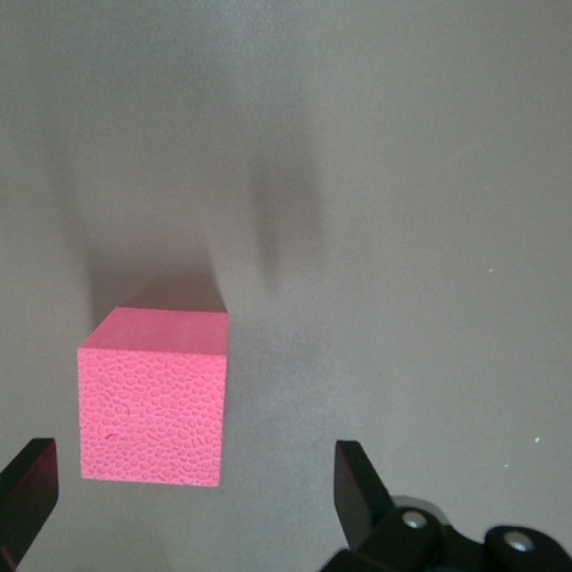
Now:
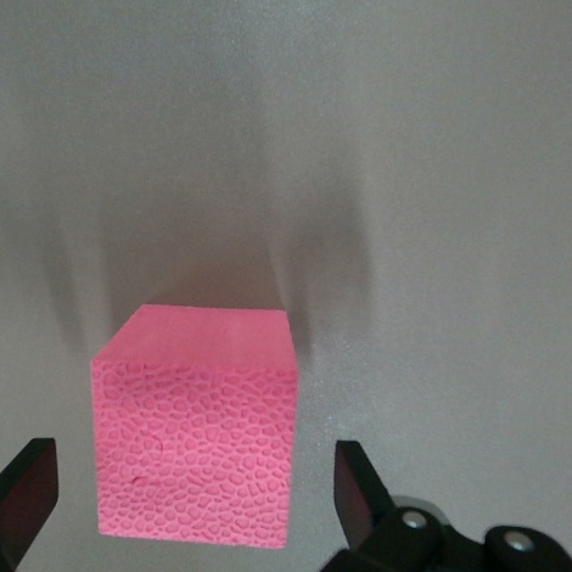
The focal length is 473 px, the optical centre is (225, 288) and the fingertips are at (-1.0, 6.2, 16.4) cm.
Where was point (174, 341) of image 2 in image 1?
[140, 335]
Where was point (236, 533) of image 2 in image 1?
[183, 475]
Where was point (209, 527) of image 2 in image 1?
[163, 471]
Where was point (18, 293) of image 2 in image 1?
[18, 295]
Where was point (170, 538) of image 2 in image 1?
[135, 480]
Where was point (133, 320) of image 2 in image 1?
[109, 319]
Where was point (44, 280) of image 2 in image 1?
[39, 285]
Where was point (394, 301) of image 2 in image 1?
[311, 307]
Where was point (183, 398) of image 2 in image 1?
[144, 376]
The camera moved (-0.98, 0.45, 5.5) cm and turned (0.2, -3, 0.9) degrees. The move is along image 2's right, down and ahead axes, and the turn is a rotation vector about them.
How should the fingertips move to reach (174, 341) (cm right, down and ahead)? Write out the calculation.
Same point in image 1: (140, 335)
Lens distortion: small
With the camera's turn undone = (140, 335) rotated by (-0.2, 3, -0.9) degrees = (166, 337)
Parallax in x = 166 - 174 = -8 px, too small to triangulate
Estimated depth ≈ 15.2 cm
Right of the camera = (x - centre x) · depth / focal length = (174 - 225) · 15.2 / 473 = -1.6 cm
Down from the camera = (y - centre y) · depth / focal length = (341 - 288) · 15.2 / 473 = 1.7 cm
From the fingertips = (right, down, depth) - fingertips = (-1.6, 1.7, 15.2) - (-1.0, 6.2, 16.4) = (-0.6, -4.5, -1.2) cm
Between the fingers? no
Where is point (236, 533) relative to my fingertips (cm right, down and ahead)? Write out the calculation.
Same point in image 1: (183, 475)
Lens distortion: small
With the camera's turn undone = (183, 475) rotated by (-0.2, 3, -0.9) degrees = (211, 477)
Parallax in y = 477 - 533 = -56 px
Pixels from centre = 477 - 288 = 189 px
Depth = (focal length · move down - pixels from centre · move ahead) / parallax = (473 · 0.45 - 189 · 5.5) / (-56) = (212.85 - 1039.5) / (-56) = -826.65 / (-56) = 14.8 cm
Right of the camera = (x - centre x) · depth / focal length = (236 - 225) · 14.8 / 473 = 0.3 cm
Down from the camera = (y - centre y) · depth / focal length = (533 - 288) · 14.8 / 473 = 7.7 cm
From the fingertips = (right, down, depth) - fingertips = (0.3, 7.7, 14.8) - (-1.0, 6.2, 16.4) = (1.3, 1.5, -1.6) cm
Between the fingers? maybe
